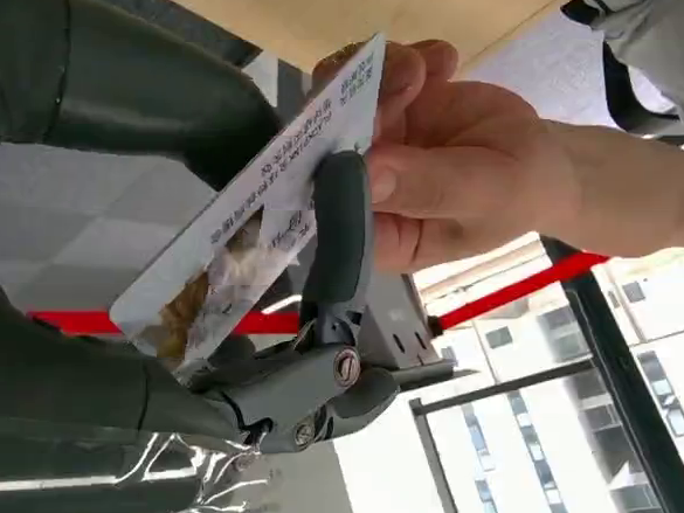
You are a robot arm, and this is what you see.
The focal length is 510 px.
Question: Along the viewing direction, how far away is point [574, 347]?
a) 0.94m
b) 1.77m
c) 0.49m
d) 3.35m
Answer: d)

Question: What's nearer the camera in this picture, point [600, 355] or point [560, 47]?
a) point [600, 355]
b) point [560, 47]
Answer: b)

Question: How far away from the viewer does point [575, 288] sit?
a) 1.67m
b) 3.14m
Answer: b)

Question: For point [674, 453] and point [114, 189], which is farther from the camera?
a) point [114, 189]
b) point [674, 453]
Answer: b)

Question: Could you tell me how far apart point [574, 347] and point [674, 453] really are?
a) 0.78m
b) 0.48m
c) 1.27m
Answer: a)

